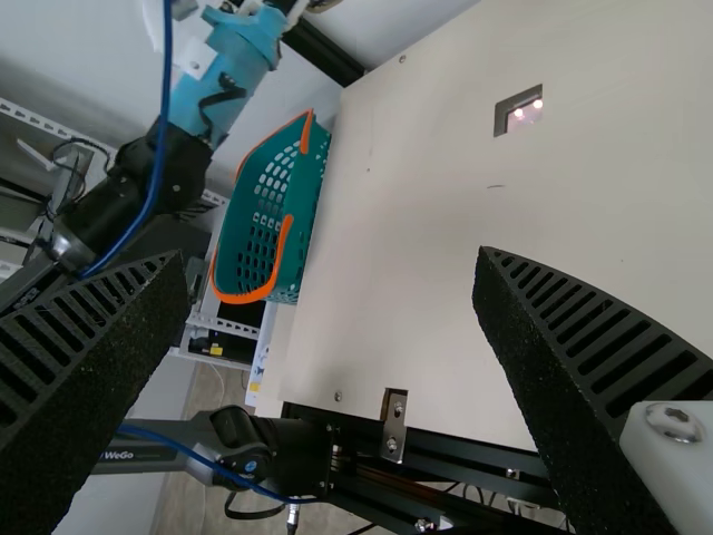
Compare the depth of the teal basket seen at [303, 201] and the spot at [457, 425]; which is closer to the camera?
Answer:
spot at [457, 425]
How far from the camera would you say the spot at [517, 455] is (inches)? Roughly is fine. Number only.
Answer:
16
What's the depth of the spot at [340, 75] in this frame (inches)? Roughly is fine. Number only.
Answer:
33
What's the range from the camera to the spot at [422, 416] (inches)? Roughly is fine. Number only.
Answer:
19
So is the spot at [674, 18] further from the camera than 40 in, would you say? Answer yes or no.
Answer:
no
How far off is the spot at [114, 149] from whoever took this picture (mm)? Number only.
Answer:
1191
